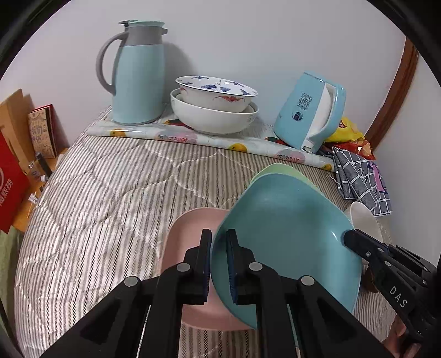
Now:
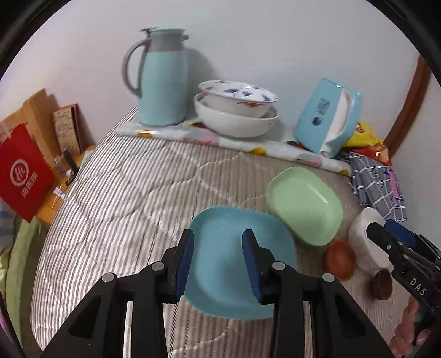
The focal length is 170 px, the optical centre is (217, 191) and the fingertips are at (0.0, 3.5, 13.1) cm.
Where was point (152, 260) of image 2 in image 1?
[129, 271]
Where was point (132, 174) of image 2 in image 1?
[104, 176]
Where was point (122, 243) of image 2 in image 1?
[96, 253]
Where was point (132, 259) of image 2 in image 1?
[109, 270]
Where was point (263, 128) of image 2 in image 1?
[243, 123]
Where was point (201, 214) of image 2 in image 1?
[181, 217]
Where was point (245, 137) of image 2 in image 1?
[224, 133]
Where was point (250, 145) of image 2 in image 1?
[229, 142]
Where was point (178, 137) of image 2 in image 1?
[153, 135]
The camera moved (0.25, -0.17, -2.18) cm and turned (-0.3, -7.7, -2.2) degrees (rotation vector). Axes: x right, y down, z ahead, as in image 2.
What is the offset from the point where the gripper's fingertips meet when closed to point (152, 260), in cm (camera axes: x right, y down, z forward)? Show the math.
In image 1: (129, 271)
Lens distortion: too large to triangulate
Depth ≈ 19.8 cm
Right of the camera ≈ -8.7 cm
Down from the camera ≈ 9.2 cm
From the fingertips = (right, down, depth) - fingertips = (-8.7, 9.2, 19.8) - (0.0, 3.5, 13.1) = (-8.7, 5.7, 6.7) cm
Would closing now pinch that exact spot? no
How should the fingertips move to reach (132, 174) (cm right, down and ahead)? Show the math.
In image 1: (104, 176)
Lens distortion: too large to triangulate
Depth ≈ 28.0 cm
Right of the camera ≈ -15.6 cm
Down from the camera ≈ -3.1 cm
From the fingertips = (right, down, depth) - fingertips = (-15.6, -3.1, 28.0) - (0.0, 3.5, 13.1) = (-15.6, -6.6, 14.9) cm
Would closing now pinch that exact spot? no
